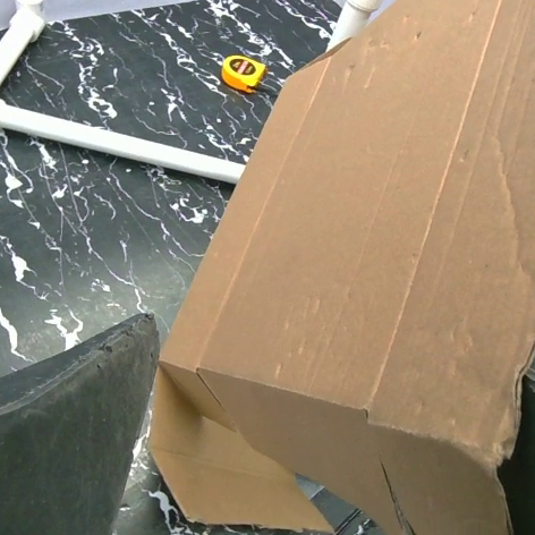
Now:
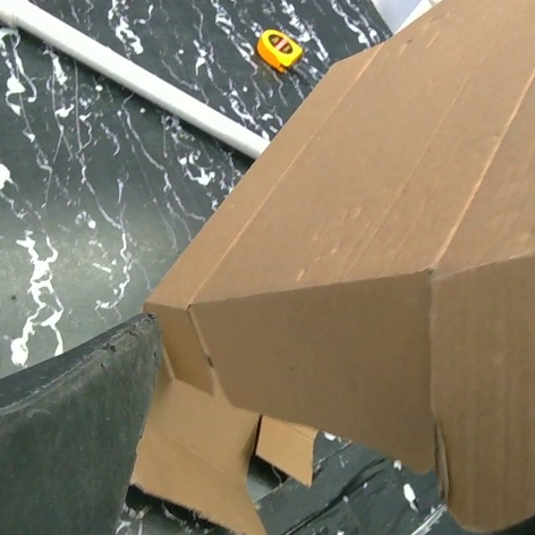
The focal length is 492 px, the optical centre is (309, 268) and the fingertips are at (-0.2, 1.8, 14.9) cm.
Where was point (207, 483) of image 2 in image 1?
[259, 494]
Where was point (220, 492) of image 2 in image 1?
[273, 498]
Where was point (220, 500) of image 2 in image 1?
[274, 506]
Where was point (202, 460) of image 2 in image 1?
[249, 475]
